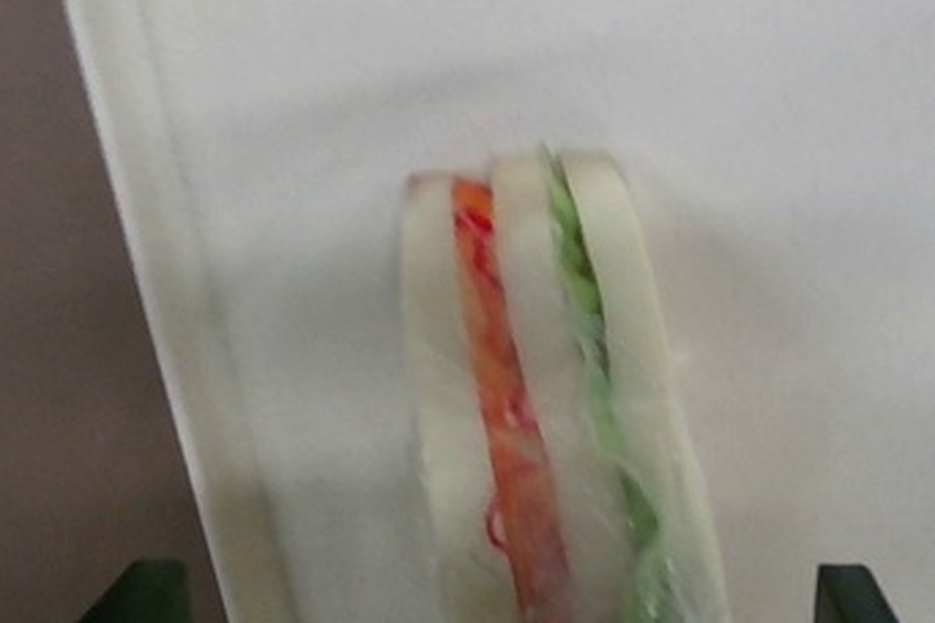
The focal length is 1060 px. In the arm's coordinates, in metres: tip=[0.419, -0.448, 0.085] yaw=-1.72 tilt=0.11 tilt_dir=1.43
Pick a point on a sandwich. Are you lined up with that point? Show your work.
Sandwich: pixel (559, 501)
Spot straight below the gripper: (525, 539)
Offset right in the picture: about 0.005 m
Offset up in the picture: about 0.006 m
Picture right, in the arm's axes = (cos(yaw), sin(yaw)) = (cos(-1.72), sin(-1.72)) = (-0.149, -0.989)
Picture up, in the arm's axes = (-sin(yaw), cos(yaw)) = (0.989, -0.149)
Move = offset right * picture right + offset up * picture up = 0.005 * (-0.149, -0.989) + 0.006 * (0.989, -0.149) = (0.005, -0.006) m
New position = tip + move = (0.419, -0.448) + (0.005, -0.006) = (0.424, -0.454) m
Length of the move = sqrt(0.005^2 + (-0.006)^2) = 0.008 m
Lined up (within 0.02 m)? 0.008 < 0.02, so yes
